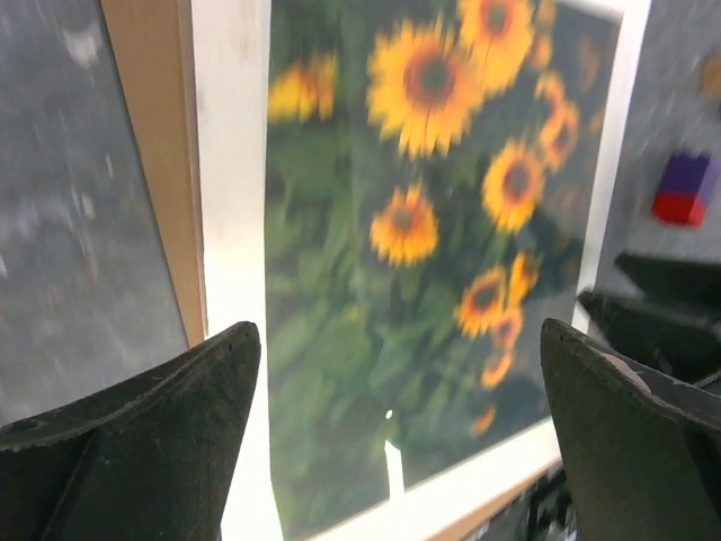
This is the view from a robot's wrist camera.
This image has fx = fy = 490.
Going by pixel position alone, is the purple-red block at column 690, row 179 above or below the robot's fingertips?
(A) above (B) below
A
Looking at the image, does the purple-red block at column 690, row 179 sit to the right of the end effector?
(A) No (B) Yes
B
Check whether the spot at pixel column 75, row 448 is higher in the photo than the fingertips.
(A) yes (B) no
B
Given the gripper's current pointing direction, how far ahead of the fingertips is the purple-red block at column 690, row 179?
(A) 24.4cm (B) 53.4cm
A
